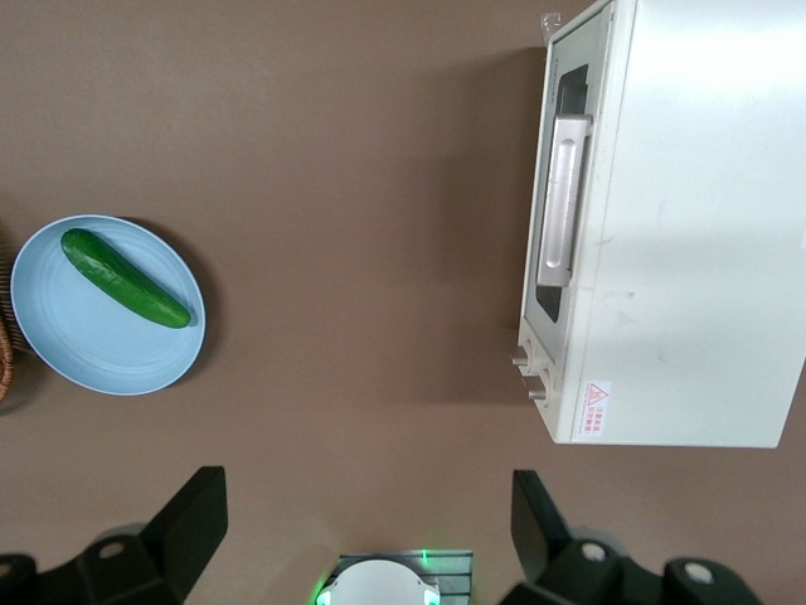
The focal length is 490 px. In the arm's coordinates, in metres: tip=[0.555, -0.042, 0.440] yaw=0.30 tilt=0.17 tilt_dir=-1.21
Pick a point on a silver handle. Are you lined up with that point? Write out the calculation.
Silver handle: at (572, 129)
Going straight down, the gripper lands at: (397, 238)
Offset right in the image ≈ 0.137 m
Offset up in the image ≈ 0.112 m
Image right, in the arm's axes = (cos(yaw), sin(yaw)) = (cos(0.30), sin(0.30)) = (0.955, 0.296)
Image up, in the arm's axes = (-sin(yaw), cos(yaw)) = (-0.296, 0.955)
Move = offset right × image right + offset up × image up = 0.137 × (0.955, 0.296) + 0.112 × (-0.296, 0.955) = (0.098, 0.148) m
Goal = tip + move = (0.555, -0.042) + (0.098, 0.148) = (0.653, 0.106) m
Distance to move = √(0.098² + 0.148²) = 0.178 m
Lined up (within 0.02 m)? 0.178 ≥ 0.02, so no
